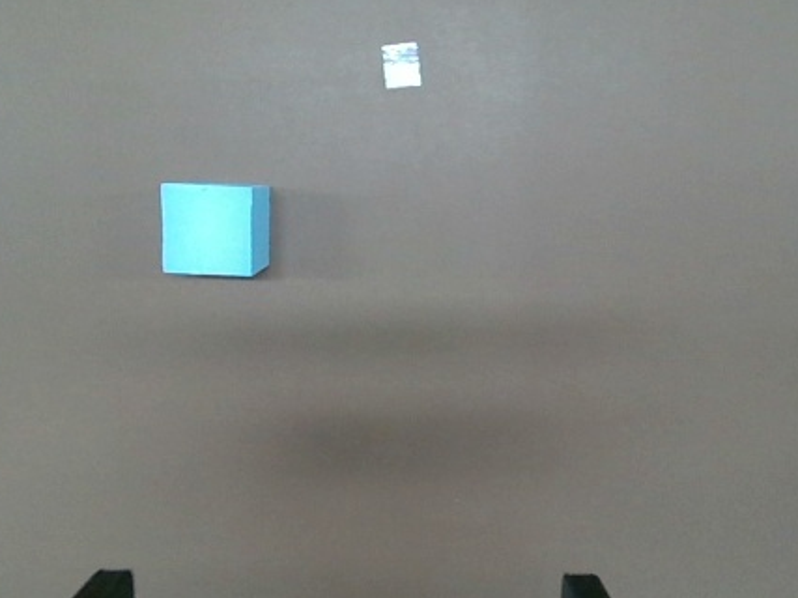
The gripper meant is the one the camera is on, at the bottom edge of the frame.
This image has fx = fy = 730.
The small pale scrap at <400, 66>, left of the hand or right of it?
right
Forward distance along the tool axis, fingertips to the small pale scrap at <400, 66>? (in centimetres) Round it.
~37 centimetres
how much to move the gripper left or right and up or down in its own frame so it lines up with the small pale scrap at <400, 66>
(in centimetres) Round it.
right 1 centimetre, up 21 centimetres
